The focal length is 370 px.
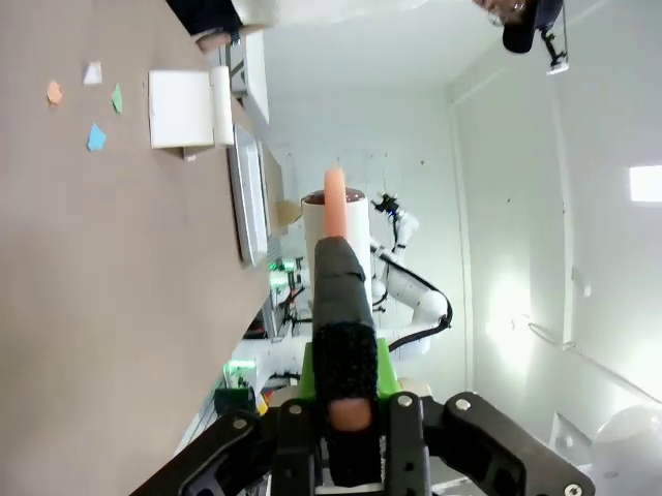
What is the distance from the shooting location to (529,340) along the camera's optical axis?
9.544 feet

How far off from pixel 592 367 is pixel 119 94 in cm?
270.3

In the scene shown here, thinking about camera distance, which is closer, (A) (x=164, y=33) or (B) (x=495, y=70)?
(A) (x=164, y=33)

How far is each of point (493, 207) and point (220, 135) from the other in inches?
136.42

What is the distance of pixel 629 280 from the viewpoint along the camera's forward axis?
1.677 m

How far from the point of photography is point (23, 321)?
17.9cm

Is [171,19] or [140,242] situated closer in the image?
[140,242]

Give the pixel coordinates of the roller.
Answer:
(356, 223)

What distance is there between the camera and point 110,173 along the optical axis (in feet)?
1.015

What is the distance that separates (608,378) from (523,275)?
128.5cm

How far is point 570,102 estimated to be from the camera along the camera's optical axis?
198.8 centimetres

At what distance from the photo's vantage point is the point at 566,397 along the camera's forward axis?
2.310m

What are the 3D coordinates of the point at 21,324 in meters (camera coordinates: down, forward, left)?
(0.037, 0.176, 0.203)

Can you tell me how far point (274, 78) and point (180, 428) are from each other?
4.215m

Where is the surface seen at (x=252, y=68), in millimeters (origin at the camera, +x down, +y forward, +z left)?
(-837, 1394, 360)

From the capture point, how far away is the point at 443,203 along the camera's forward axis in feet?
14.036

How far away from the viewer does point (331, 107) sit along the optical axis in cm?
421.4

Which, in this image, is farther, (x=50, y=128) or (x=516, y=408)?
(x=516, y=408)
